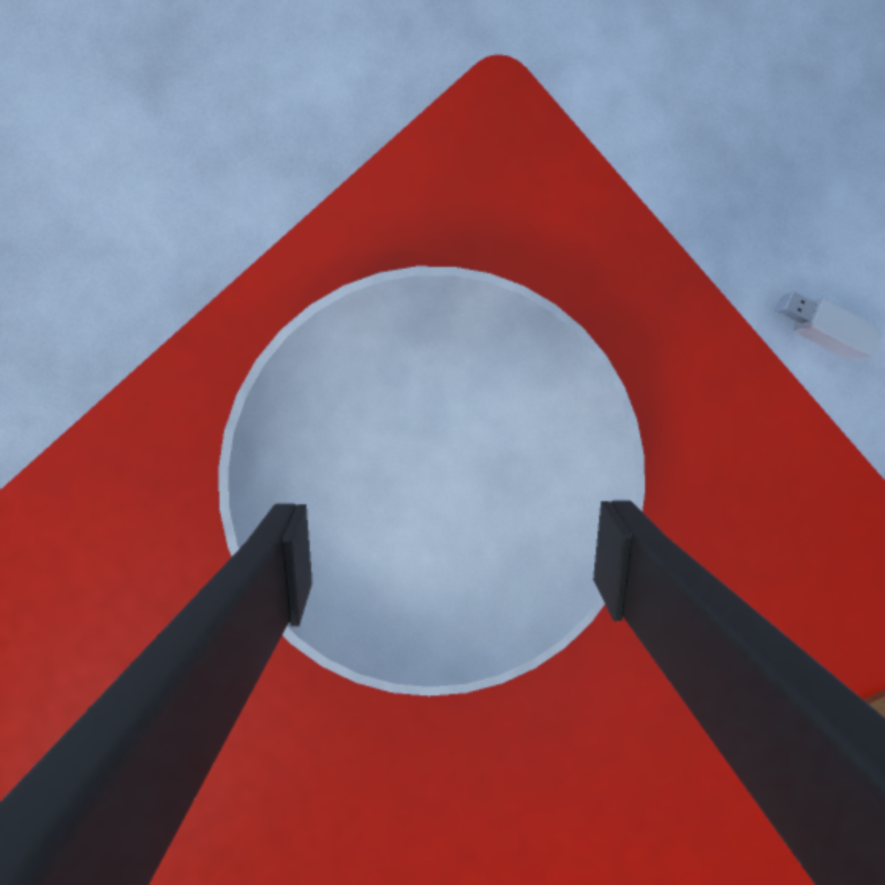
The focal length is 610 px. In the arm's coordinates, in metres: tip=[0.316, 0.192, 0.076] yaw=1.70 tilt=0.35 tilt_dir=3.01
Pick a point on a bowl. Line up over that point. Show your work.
Bowl: pixel (435, 474)
Where the gripper would land: (422, 507)
Offset right in the picture ≈ 0.005 m
Offset up in the picture ≈ 0.013 m
Picture right, in the arm's axes = (cos(yaw), sin(yaw)) = (cos(1.70), sin(1.70)) = (-0.129, 0.992)
Picture up, in the arm's axes = (-sin(yaw), cos(yaw)) = (-0.992, -0.129)
Move = offset right × picture right + offset up × picture up = 0.005 × (-0.129, 0.992) + 0.013 × (-0.992, -0.129) = (-0.014, 0.003) m
Goal = tip + move = (0.316, 0.192) + (-0.014, 0.003) = (0.302, 0.195) m
Distance to move = √((-0.014)² + 0.003²) = 0.014 m
Already lined up (within 0.02 m)? 0.014 < 0.02, so yes
